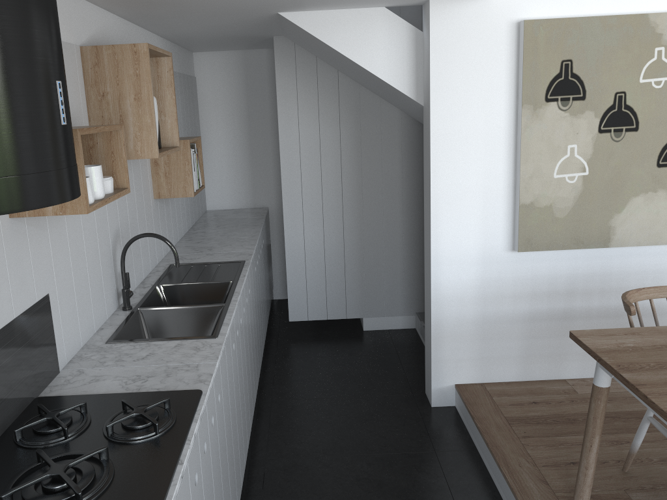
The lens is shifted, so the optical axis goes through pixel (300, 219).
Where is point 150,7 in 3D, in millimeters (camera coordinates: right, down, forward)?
(-726, -1024, 2783)

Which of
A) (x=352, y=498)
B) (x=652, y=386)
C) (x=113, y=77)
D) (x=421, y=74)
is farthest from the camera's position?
(x=421, y=74)

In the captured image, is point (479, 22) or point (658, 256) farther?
point (658, 256)

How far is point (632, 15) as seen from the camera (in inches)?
115

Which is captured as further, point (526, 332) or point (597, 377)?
point (526, 332)

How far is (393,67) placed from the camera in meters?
3.19

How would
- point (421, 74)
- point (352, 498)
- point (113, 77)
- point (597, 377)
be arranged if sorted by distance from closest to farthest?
point (597, 377)
point (113, 77)
point (352, 498)
point (421, 74)

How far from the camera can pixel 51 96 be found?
3.82 feet

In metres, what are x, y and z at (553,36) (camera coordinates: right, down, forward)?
(1.29, -0.93, 2.94)

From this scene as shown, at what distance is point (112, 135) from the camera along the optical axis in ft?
7.06

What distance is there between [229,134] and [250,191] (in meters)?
0.54

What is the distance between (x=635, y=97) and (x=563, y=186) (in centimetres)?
57

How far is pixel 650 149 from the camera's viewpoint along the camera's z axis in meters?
3.05

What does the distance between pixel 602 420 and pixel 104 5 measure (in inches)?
108

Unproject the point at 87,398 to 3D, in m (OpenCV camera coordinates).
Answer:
(-0.69, 0.58, 1.86)

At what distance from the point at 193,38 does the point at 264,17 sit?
0.95m

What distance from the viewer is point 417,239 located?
4444 mm

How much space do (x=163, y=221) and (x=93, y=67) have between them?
1.42 metres

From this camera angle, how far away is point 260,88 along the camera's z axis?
5.07 m

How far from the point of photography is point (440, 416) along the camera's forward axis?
3299 millimetres

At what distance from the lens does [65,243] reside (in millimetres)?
2178

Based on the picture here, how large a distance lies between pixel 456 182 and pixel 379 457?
4.93ft

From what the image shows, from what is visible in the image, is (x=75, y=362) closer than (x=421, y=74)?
Yes
